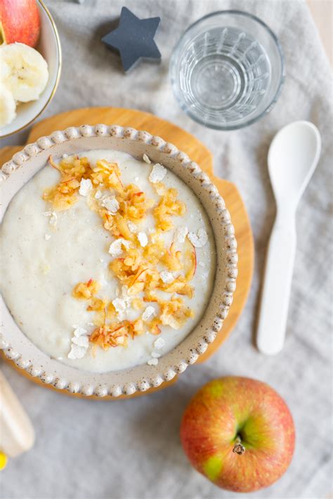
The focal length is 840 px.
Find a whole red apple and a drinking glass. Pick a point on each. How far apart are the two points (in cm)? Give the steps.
Whole red apple: pixel (238, 434), depth ≈ 52.3 cm
Drinking glass: pixel (227, 69), depth ≈ 54.8 cm
Offset in the image plane ≈ 23.3 cm
Depth offset = 54.8 - 52.3 = 2.5 cm
Straight-line distance = √(offset in the image plane² + depth offset²) = √(23.3² + 2.5²) = 23.4 cm
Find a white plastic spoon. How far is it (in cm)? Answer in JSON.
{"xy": [282, 241], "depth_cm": 54.0}
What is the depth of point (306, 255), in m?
0.553
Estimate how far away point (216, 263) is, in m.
0.495
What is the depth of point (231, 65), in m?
0.549
